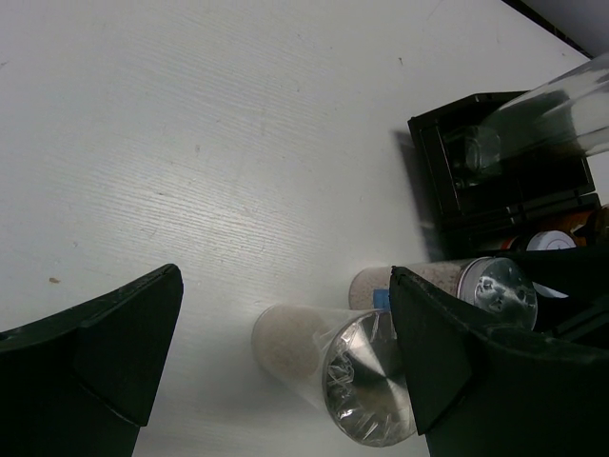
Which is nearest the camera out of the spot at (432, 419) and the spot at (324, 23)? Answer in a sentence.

Pretty sure it's the spot at (432, 419).

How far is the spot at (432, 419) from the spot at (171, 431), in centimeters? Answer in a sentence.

The distance is about 25.4 cm.

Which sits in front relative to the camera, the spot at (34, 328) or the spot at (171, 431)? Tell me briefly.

The spot at (34, 328), it seems.

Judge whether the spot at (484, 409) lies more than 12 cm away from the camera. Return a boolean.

false

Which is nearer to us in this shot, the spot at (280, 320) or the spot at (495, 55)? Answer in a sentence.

The spot at (280, 320) is closer.

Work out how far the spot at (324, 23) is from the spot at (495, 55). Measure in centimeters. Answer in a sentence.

It comes to 25.1 cm.

